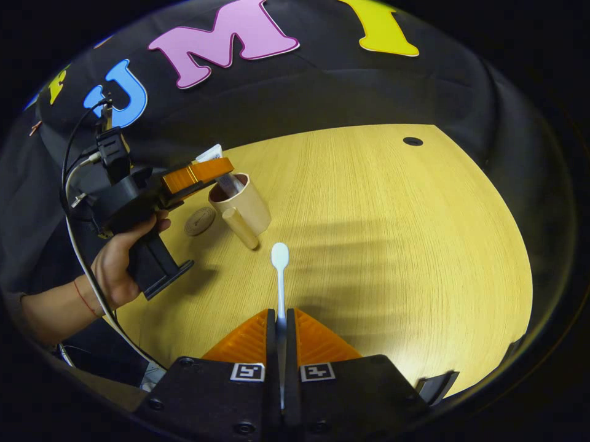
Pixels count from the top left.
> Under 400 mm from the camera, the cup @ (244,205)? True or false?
true
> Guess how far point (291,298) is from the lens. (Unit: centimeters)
24.3 cm
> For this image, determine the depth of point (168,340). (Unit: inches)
9.1 in
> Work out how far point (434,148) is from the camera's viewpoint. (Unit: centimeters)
35.6 cm
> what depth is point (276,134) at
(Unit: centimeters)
56.9 cm
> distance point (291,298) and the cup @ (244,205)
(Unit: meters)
0.166 m
